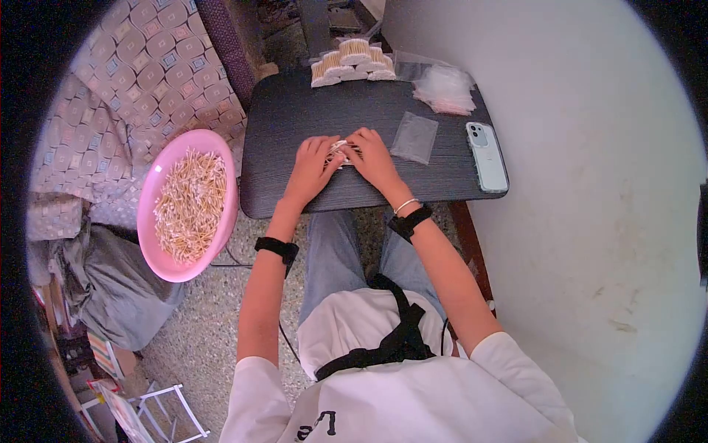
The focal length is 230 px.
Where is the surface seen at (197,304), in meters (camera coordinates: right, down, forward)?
(-0.828, 0.333, 0.801)

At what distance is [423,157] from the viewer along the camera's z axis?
42.2 cm

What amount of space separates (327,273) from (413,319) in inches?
9.08

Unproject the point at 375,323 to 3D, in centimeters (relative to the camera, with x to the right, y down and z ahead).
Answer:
(0.9, 16.3, 39.4)

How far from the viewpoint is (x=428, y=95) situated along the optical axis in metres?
0.44

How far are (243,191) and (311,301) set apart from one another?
0.983 ft

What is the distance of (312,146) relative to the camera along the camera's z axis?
14.76 inches

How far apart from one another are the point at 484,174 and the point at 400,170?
0.600 ft

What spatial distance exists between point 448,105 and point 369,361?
21.71 inches

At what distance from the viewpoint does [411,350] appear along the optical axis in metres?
0.35

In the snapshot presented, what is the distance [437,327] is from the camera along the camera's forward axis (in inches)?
16.58

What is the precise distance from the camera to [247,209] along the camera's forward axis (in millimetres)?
452

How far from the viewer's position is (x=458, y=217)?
2.840ft

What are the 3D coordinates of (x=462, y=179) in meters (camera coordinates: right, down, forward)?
(0.183, -0.110, 0.419)

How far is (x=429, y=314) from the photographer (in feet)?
1.39

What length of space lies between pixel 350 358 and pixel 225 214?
0.35 m

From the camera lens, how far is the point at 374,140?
37.7 centimetres

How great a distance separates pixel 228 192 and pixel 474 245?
82.4cm
